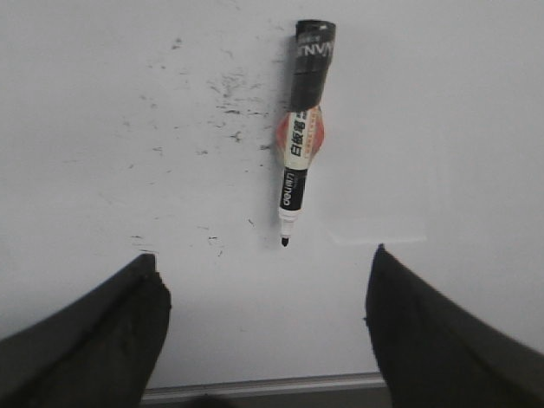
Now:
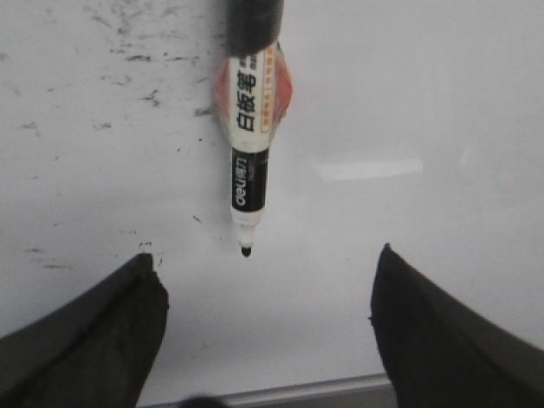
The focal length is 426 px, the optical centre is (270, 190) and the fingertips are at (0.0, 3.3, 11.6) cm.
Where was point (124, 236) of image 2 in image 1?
[199, 231]
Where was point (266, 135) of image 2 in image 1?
[307, 160]
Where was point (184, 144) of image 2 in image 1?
[250, 167]
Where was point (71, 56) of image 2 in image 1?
[193, 108]
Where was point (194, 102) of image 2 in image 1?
[261, 140]
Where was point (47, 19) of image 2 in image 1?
[184, 86]
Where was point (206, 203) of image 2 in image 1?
[259, 210]
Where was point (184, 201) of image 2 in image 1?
[244, 208]
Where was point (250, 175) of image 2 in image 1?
[294, 184]
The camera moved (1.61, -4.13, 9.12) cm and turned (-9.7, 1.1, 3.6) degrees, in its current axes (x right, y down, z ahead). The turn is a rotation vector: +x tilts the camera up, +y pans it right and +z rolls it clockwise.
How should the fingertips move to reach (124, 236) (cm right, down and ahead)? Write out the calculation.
Same point in image 1: (199, 231)
Lens distortion: small
Without the rotation = (199, 231) rotated by (9.7, -1.1, -3.6) degrees = (191, 163)
Shift in y = 163 - 236 = -73 px
Pixels from centre = 163 - 190 = -27 px
Depth = (focal length * move down - pixels from centre * move ahead) / shift = (426 * (-4.13) - (-27) * 9.12) / (-73) = (-1759.38 - (-246.24)) / (-73) = -1513.14 / (-73) = 20.7 cm
Right of the camera = (x - centre x) * depth / focal length = (124 - 270) * 20.7 / 426 = -7.1 cm
Down from the camera = (y - centre y) * depth / focal length = (236 - 190) * 20.7 / 426 = 2.2 cm
From the fingertips = (right, down, depth) - fingertips = (-7.1, 2.2, 20.7) - (0.0, 3.3, 11.6) = (-7.1, -1.1, 9.1) cm
Is that point where the fingertips would close? no
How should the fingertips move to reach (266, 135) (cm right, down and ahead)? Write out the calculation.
Same point in image 1: (307, 160)
Lens distortion: small
Without the rotation = (307, 160) rotated by (9.7, -1.1, -3.6) degrees = (295, 84)
Shift in y = 84 - 135 = -51 px
Pixels from centre = 84 - 190 = -106 px
Depth = (focal length * move down - pixels from centre * move ahead) / shift = (426 * (-4.13) - (-106) * 9.12) / (-51) = (-1759.38 - (-966.72)) / (-51) = -792.66 / (-51) = 15.5 cm
Right of the camera = (x - centre x) * depth / focal length = (266 - 270) * 15.5 / 426 = -0.1 cm
Down from the camera = (y - centre y) * depth / focal length = (135 - 190) * 15.5 / 426 = -2.0 cm
From the fingertips = (right, down, depth) - fingertips = (-0.1, -2.0, 15.5) - (0.0, 3.3, 11.6) = (-0.1, -5.3, 3.9) cm
Is that point where the fingertips would close? no
